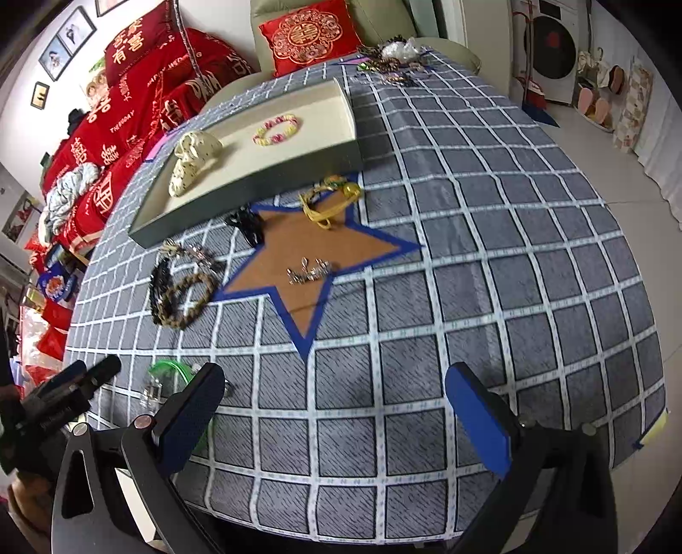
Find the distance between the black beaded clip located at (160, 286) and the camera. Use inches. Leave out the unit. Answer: 8.9
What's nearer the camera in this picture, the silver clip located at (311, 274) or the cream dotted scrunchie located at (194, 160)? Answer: silver clip
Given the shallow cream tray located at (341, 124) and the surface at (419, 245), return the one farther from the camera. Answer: shallow cream tray located at (341, 124)
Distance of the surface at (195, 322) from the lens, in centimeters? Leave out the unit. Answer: 19.6
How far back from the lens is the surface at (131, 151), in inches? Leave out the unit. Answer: 39.0
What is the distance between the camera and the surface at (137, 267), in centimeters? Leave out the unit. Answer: 26.6
